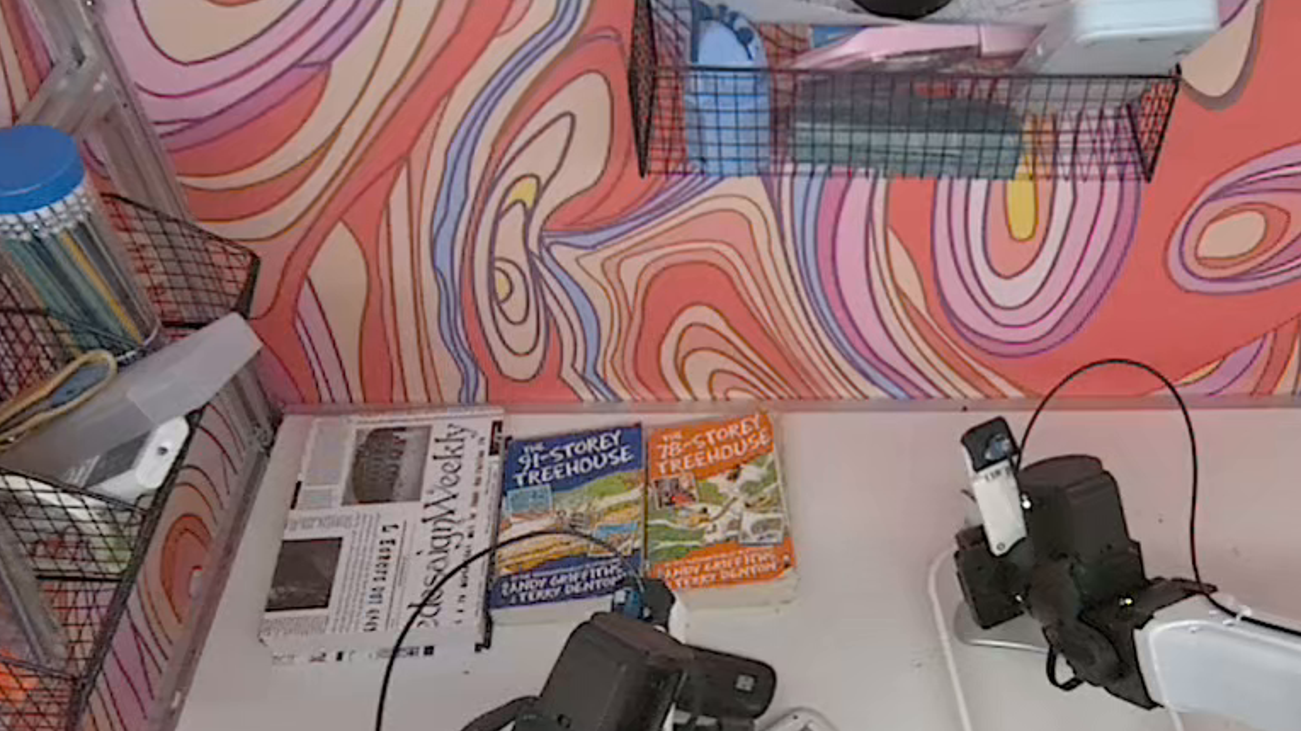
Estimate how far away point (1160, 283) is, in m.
1.164
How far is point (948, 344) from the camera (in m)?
1.220
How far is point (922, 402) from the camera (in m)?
1.263
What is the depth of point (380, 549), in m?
1.066
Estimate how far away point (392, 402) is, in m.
1.253
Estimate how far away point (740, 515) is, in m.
1.107
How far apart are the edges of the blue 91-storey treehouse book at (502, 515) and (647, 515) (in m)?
0.130
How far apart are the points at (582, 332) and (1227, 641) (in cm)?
73.2
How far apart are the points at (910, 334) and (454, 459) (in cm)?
44.5
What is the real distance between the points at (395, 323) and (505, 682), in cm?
67.6
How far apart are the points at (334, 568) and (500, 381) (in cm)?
27.4
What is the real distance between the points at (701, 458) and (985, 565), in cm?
34.4
